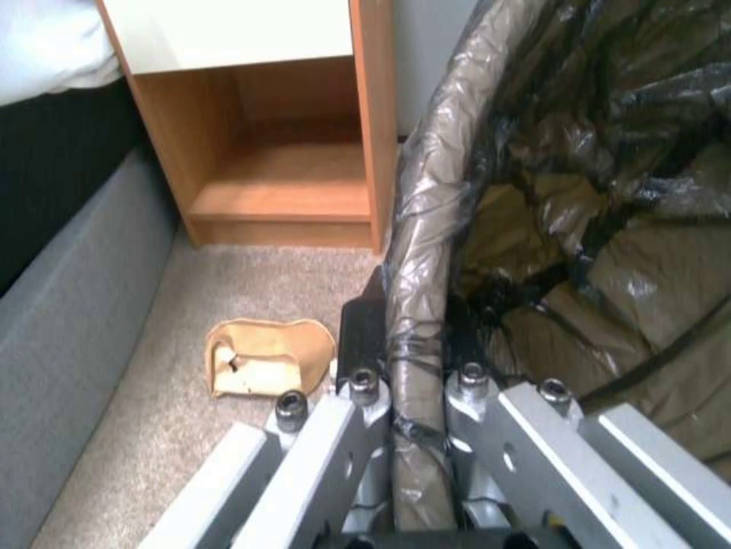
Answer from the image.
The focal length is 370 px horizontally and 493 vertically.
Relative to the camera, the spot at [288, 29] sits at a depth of 50.2 cm.
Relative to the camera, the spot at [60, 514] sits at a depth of 50.7 cm.
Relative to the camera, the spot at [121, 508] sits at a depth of 50.4 cm.
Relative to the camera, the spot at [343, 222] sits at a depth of 72.3 cm.
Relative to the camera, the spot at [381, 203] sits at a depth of 70.7 cm.
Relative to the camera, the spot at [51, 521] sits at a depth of 50.3 cm.
